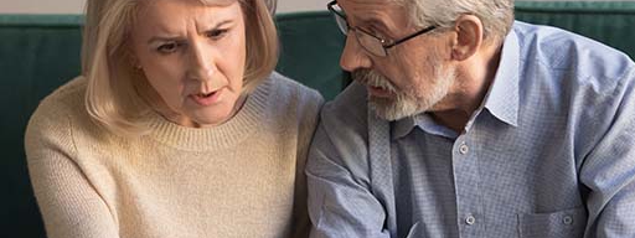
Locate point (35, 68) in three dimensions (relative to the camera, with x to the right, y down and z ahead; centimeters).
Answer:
(-48, -8, 224)

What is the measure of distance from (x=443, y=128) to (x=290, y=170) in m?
0.23

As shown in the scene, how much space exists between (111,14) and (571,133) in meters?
0.63

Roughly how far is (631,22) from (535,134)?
1.25 ft

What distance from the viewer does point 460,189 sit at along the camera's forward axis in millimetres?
1836

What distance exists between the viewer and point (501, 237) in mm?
1838

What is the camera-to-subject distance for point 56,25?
89.4 inches

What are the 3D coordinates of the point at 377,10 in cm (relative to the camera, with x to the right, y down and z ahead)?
(8, -14, 172)

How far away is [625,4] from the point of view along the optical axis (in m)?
2.12

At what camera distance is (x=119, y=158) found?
1860mm

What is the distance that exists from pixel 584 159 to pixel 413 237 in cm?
27

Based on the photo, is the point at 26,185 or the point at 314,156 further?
the point at 26,185

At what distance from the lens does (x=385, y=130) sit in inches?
73.9

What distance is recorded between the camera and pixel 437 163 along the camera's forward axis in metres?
1.86

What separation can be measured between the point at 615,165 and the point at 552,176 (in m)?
0.10

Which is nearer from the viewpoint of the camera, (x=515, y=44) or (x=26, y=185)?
(x=515, y=44)

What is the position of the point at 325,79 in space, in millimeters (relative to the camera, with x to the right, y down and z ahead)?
(13, -64, 2178)

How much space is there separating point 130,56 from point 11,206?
0.55 metres

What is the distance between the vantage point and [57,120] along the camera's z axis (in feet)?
6.09

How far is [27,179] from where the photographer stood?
2257 millimetres
